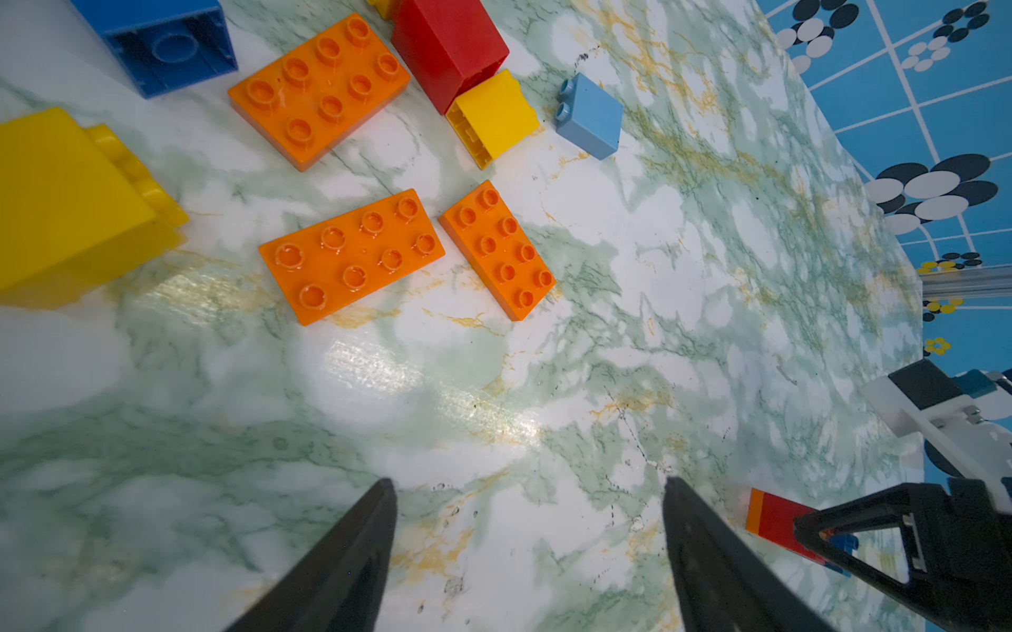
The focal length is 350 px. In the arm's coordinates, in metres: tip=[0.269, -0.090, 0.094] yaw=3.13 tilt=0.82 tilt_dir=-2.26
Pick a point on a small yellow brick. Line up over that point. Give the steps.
Small yellow brick: at (493, 117)
Going straight down, the gripper lands at: (423, 435)
Gap right in the image ≈ 0.024 m
Gap up in the image ≈ 0.146 m
Image right, in the arm's axes = (cos(yaw), sin(yaw)) = (cos(3.13), sin(3.13)) = (-1.000, 0.012)
Image up, in the arm's axes = (-sin(yaw), cos(yaw)) = (-0.012, -1.000)
Move = gap right × image right + gap up × image up = 0.024 × (-1.000, 0.012) + 0.146 × (-0.012, -1.000) = (-0.026, -0.146) m
Goal = tip + move = (0.269, -0.090) + (-0.026, -0.146) = (0.243, -0.236) m
Distance to move = √((-0.026)² + (-0.146)²) = 0.148 m
Lined up already (within 0.02 m)? 0.148 ≥ 0.02, so no
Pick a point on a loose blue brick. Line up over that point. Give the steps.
Loose blue brick: at (165, 43)
Going straight down, the gripper lands at: (423, 435)
Gap right in the image ≈ -0.097 m
Gap up in the image ≈ 0.130 m
Image right, in the arm's axes = (cos(yaw), sin(yaw)) = (cos(3.13), sin(3.13)) = (-1.000, 0.012)
Image up, in the arm's axes = (-sin(yaw), cos(yaw)) = (-0.012, -1.000)
Move = gap right × image right + gap up × image up = -0.097 × (-1.000, 0.012) + 0.130 × (-0.012, -1.000) = (0.095, -0.131) m
Goal = tip + move = (0.269, -0.090) + (0.095, -0.131) = (0.364, -0.221) m
Distance to move = √(0.095² + (-0.131)²) = 0.162 m
Lined up already (within 0.02 m)? 0.162 ≥ 0.02, so no
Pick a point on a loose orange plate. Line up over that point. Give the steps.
Loose orange plate: at (351, 255)
Going straight down, the gripper lands at: (423, 435)
Gap right in the image ≈ -0.036 m
Gap up in the image ≈ 0.074 m
Image right, in the arm's axes = (cos(yaw), sin(yaw)) = (cos(3.13), sin(3.13)) = (-1.000, 0.012)
Image up, in the arm's axes = (-sin(yaw), cos(yaw)) = (-0.012, -1.000)
Move = gap right × image right + gap up × image up = -0.036 × (-1.000, 0.012) + 0.074 × (-0.012, -1.000) = (0.035, -0.074) m
Goal = tip + move = (0.269, -0.090) + (0.035, -0.074) = (0.304, -0.164) m
Distance to move = √(0.035² + (-0.074)²) = 0.082 m
Lined up already (within 0.02 m)? 0.082 ≥ 0.02, so no
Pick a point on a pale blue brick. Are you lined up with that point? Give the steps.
Pale blue brick: at (589, 114)
Going straight down, the gripper lands at: (423, 435)
Gap right in the image ≈ 0.089 m
Gap up in the image ≈ 0.169 m
Image right, in the arm's axes = (cos(yaw), sin(yaw)) = (cos(3.13), sin(3.13)) = (-1.000, 0.012)
Image up, in the arm's axes = (-sin(yaw), cos(yaw)) = (-0.012, -1.000)
Move = gap right × image right + gap up × image up = 0.089 × (-1.000, 0.012) + 0.169 × (-0.012, -1.000) = (-0.091, -0.168) m
Goal = tip + move = (0.269, -0.090) + (-0.091, -0.168) = (0.178, -0.258) m
Distance to move = √((-0.091)² + (-0.168)²) = 0.191 m
Lined up (within 0.02 m)? 0.191 ≥ 0.02, so no
